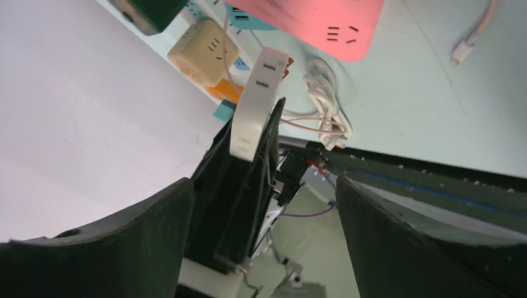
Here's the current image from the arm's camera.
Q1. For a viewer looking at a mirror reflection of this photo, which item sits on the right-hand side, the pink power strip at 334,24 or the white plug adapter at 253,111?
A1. The white plug adapter

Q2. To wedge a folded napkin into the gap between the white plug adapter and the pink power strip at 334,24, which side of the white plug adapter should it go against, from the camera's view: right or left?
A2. Right

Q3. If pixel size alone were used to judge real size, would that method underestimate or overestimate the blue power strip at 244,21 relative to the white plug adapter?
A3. Underestimate

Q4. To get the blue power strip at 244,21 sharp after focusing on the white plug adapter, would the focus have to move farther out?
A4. Yes

